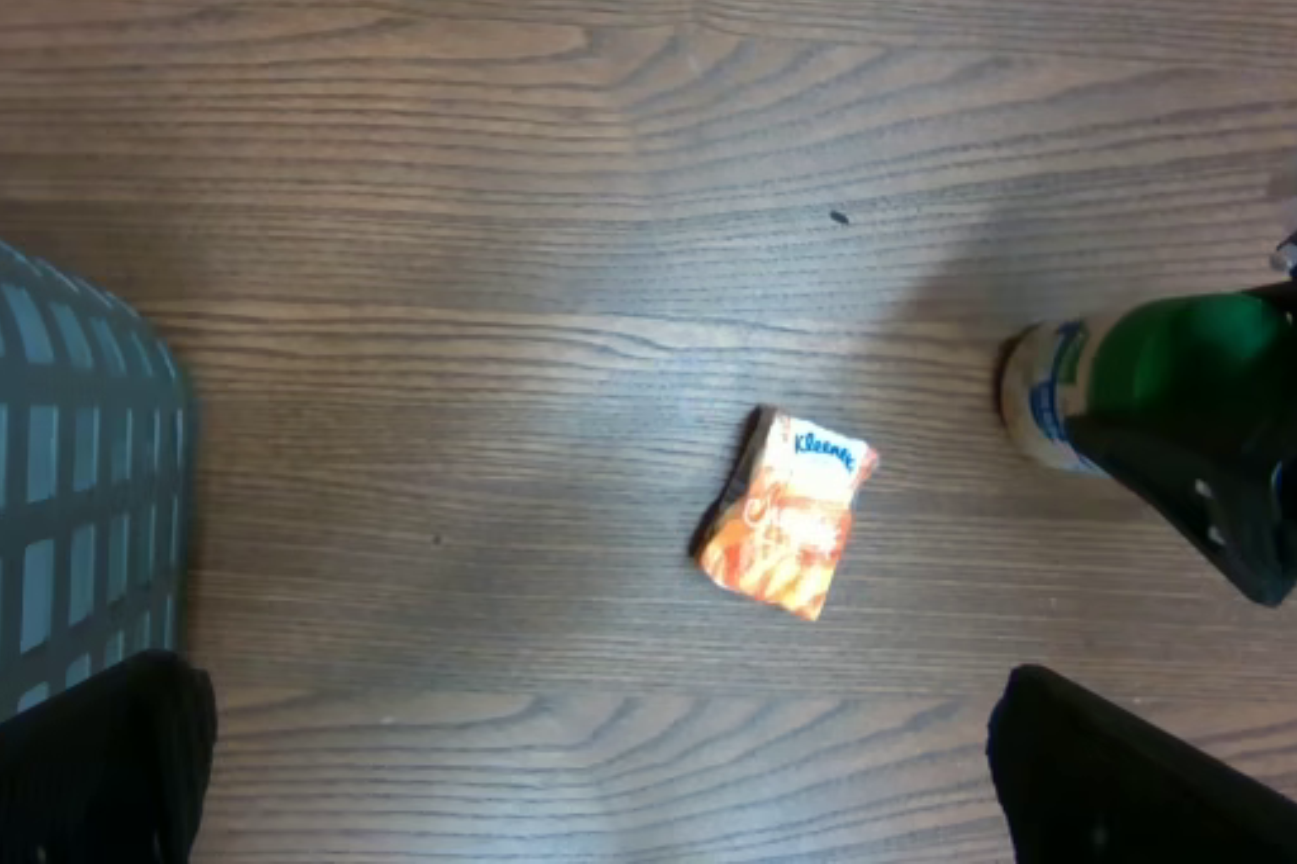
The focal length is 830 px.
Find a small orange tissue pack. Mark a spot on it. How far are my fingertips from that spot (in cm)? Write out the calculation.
Where the fingertips would meet: at (587, 701), depth ≈ 9.5 cm
Small orange tissue pack: at (781, 518), depth ≈ 32.4 cm
Forward = object depth - fingertip depth = 32.4 - 9.5 = 22.9 cm
Right of the fingertips ≈ 7.4 cm
Down from the fingertips ≈ 0.9 cm
Total distance = √(forward² + right² + down²) = √(22.9² + 7.4² + 0.9²) = 24.1 cm
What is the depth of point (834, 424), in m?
0.36
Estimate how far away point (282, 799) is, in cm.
34.9
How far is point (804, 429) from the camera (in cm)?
32.5
